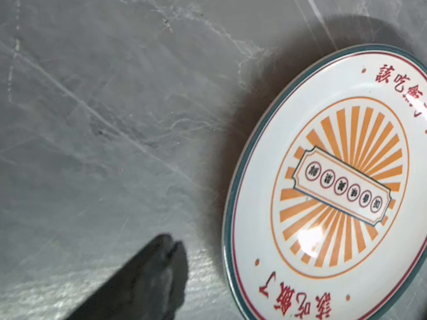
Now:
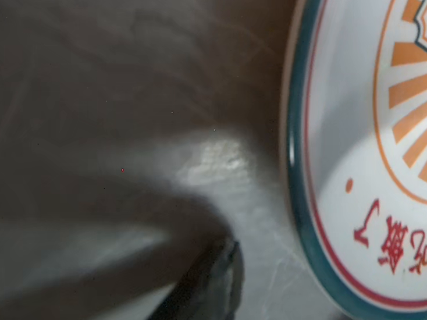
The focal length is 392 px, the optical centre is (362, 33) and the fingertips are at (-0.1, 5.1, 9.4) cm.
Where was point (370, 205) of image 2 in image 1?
[270, 274]
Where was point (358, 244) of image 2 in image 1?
[261, 295]
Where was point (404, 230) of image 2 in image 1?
[291, 291]
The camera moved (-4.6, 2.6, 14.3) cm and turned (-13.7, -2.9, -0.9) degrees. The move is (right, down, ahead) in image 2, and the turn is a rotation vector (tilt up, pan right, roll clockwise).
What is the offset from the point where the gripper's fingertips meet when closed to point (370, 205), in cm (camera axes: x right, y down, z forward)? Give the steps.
Same point in image 1: (270, 274)
Lens distortion: small
Without the rotation = (270, 274) rotated by (13.7, 2.9, 0.9) degrees = (297, 157)
Shift in x = 297 - 370 = -73 px
Pixels from centre = 297 - 362 = -65 px
Depth = (focal length * move right - pixels from centre * move ahead) / shift = (392 * (-4.6) - (-65) * 14.3) / (-73) = (-1803.2 - (-929.5)) / (-73) = -873.7 / (-73) = 12.0 cm
Right of the camera ≈ 0.2 cm
Down from the camera ≈ 4.9 cm
From the fingertips = (right, down, depth) - fingertips = (0.2, 4.9, 12.0) - (-0.1, 5.1, 9.4) = (0.3, -0.2, 2.6) cm
Would the fingertips close on that exact spot? no
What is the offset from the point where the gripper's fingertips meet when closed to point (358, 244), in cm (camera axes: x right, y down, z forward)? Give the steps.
Same point in image 1: (261, 295)
Lens distortion: small, but non-square pixels can throw off triangulation
Depth ≈ 11.0 cm
Right of the camera ≈ -0.1 cm
Down from the camera ≈ 5.5 cm
From the fingertips = (right, down, depth) - fingertips = (-0.1, 5.5, 11.0) - (-0.1, 5.1, 9.4) = (0.0, 0.4, 1.6) cm
Would the fingertips close on that exact spot? maybe
